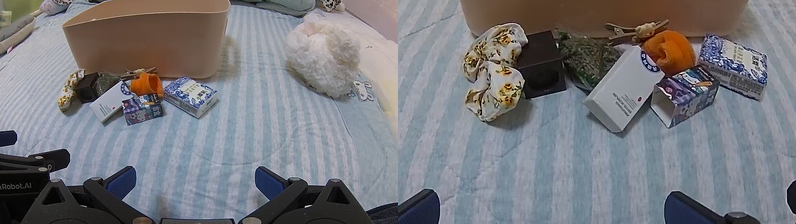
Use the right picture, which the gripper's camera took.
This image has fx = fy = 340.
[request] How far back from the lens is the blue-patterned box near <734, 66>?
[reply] I'd say 25.5 cm.
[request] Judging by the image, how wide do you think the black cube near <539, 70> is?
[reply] About 3.2 cm across.
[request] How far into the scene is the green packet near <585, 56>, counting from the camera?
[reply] 25.0 cm.
